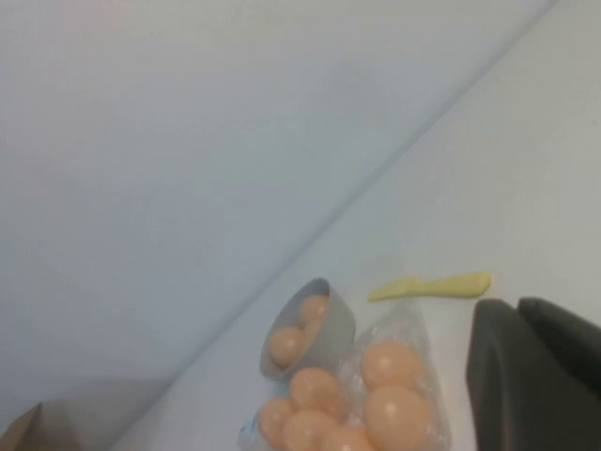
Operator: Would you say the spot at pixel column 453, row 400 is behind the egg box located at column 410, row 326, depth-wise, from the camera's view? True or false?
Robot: false
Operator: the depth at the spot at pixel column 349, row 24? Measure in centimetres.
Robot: It's about 71.1 cm away.
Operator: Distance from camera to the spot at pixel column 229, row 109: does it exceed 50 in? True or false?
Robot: false
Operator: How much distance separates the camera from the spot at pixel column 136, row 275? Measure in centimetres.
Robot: About 93.3 cm from the camera.
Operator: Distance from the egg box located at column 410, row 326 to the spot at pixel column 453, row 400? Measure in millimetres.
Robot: Approximately 102 mm.
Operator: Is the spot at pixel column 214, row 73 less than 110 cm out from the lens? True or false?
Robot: true
